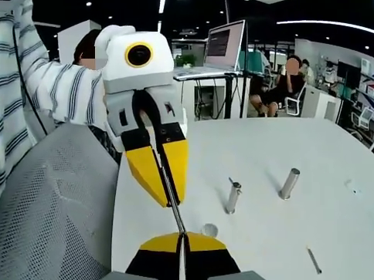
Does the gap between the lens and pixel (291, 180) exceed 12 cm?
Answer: yep
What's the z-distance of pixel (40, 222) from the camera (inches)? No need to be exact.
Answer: approx. 5 in
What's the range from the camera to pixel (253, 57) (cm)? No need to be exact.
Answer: approx. 159 cm
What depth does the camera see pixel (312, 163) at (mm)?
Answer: approx. 366 mm
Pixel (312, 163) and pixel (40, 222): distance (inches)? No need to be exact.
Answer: approx. 24 in
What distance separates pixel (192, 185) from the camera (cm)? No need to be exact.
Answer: approx. 31 cm
